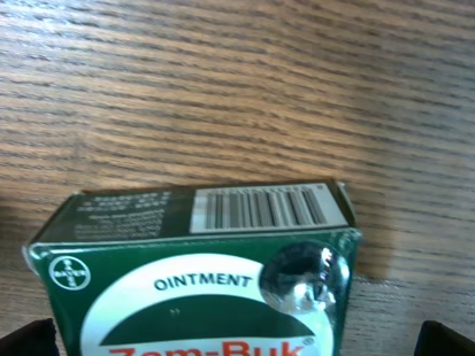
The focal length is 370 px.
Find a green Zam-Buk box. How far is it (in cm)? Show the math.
Pixel: (196, 275)
Edges: (48, 296), (347, 296)
Apparent span = 347 − 48 = 299 px
Real span ≈ 6.2 cm
Depth = focal length × real span ÷ apparent span = 370 × 6.2 ÷ 299 = 7.7 cm
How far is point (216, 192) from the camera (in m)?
0.090
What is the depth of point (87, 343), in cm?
8.2
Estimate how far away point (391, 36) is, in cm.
8.0
